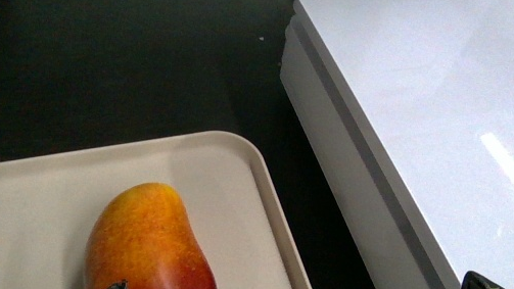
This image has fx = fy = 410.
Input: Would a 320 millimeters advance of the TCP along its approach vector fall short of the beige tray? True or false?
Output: False
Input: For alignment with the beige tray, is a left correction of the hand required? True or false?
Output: True
